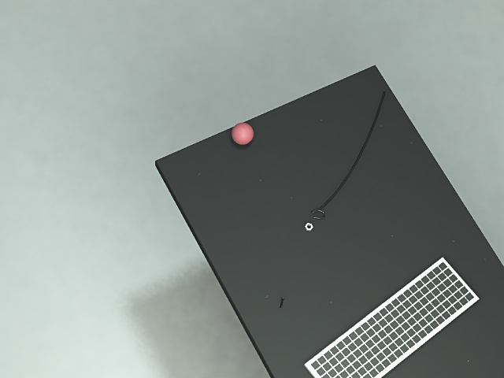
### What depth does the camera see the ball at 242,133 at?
280 centimetres

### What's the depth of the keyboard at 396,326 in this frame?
268 centimetres

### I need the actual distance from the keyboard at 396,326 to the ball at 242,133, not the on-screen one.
59 centimetres

